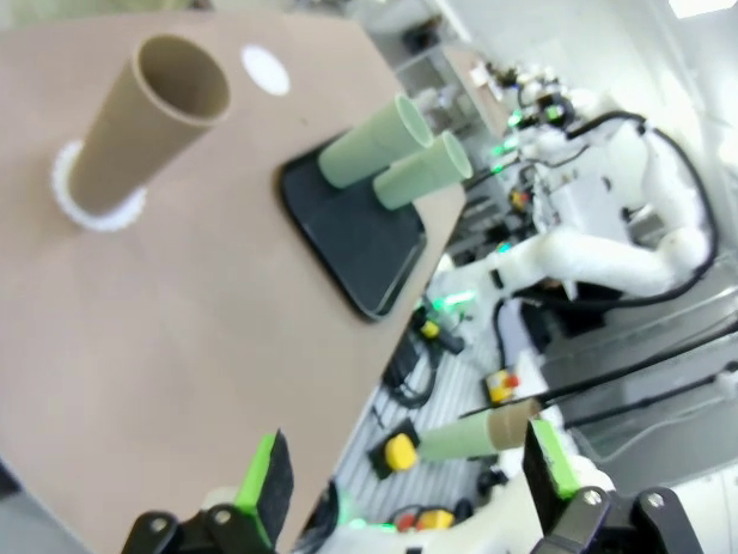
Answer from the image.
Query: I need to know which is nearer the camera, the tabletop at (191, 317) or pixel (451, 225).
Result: Going with the tabletop at (191, 317).
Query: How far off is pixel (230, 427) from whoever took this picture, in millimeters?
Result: 377 mm.
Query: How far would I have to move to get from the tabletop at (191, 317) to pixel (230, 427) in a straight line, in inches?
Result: approx 4.3 in
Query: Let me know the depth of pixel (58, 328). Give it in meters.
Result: The camera is 0.279 m from pixel (58, 328).
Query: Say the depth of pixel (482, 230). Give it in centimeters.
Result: Depth: 280.4 cm.
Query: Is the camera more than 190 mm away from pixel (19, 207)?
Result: Yes
